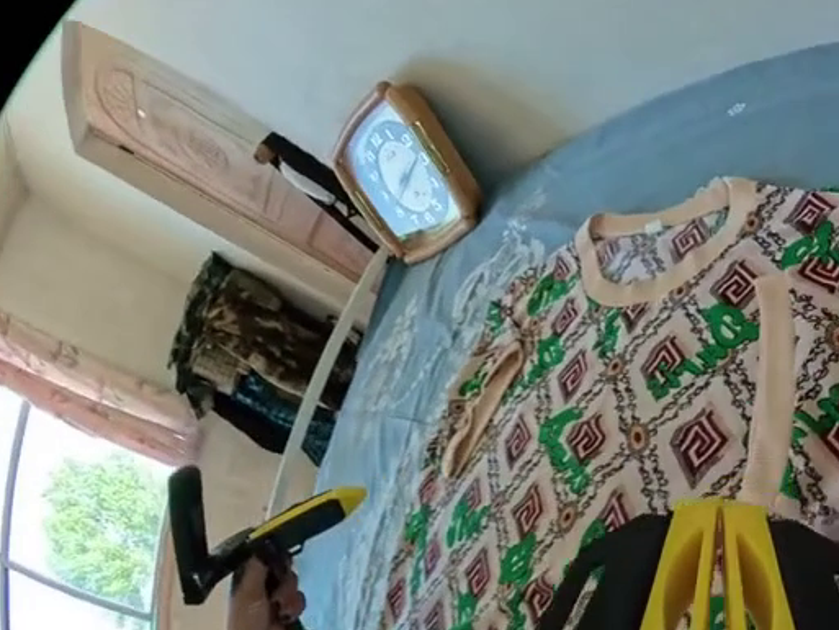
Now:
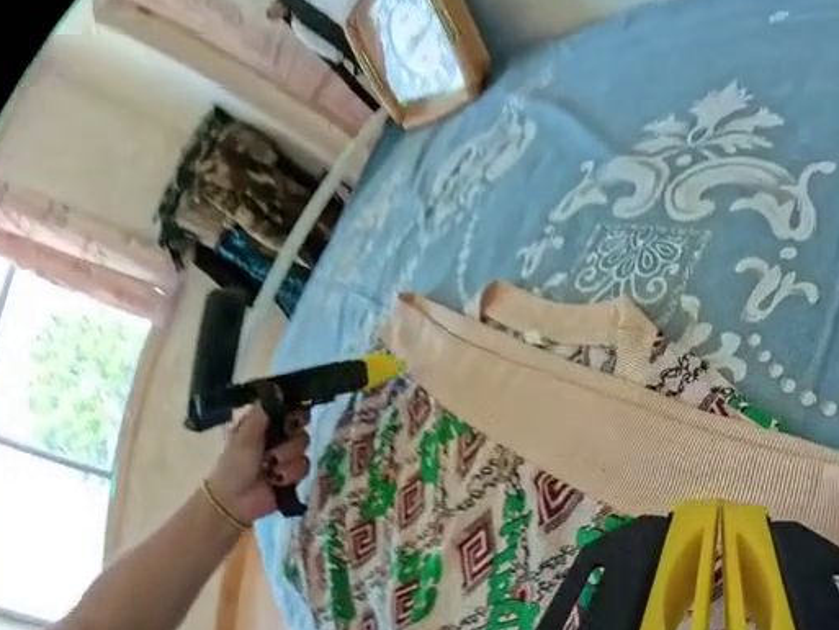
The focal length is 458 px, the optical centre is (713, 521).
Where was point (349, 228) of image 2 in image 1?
[371, 362]
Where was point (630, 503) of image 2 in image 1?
hidden
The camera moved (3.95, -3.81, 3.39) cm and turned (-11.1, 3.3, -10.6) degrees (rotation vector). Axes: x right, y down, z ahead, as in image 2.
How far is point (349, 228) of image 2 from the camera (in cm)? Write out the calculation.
In image 1: (371, 362)
Lens distortion: too large to triangulate
Depth by eye ~ 75.9 cm
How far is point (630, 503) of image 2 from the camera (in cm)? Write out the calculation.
In image 1: hidden, so can't triangulate
Depth by eye ~ 27.2 cm
